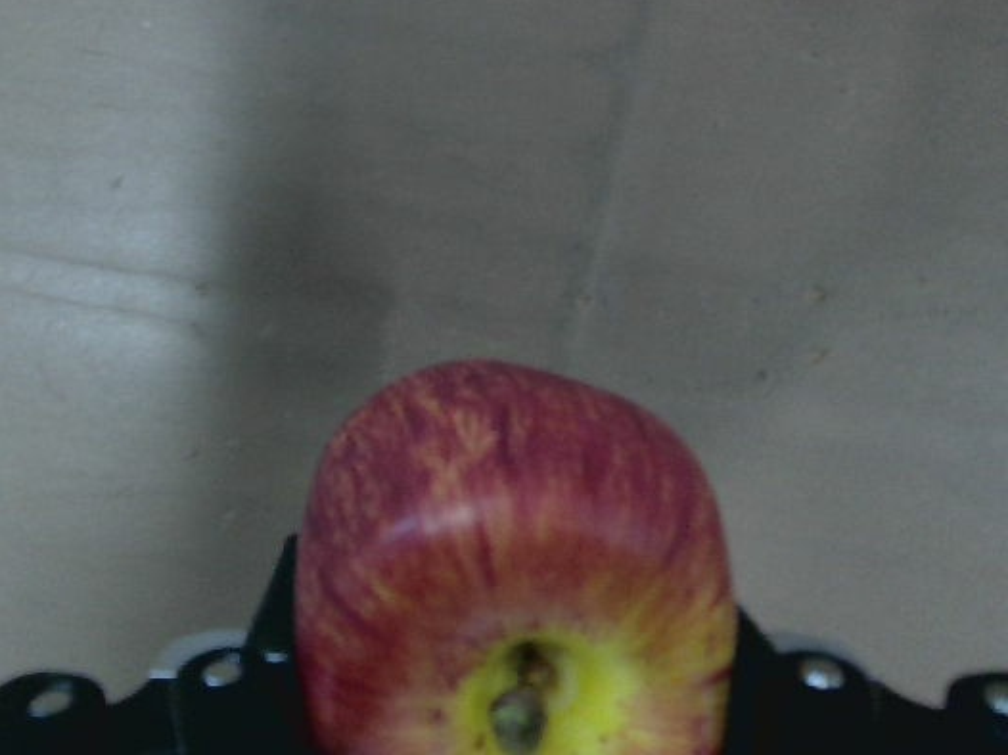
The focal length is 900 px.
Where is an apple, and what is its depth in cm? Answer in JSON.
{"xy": [512, 587], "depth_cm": 10.5}
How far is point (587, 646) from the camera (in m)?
0.107
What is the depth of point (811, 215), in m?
0.198
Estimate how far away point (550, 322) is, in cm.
21.0
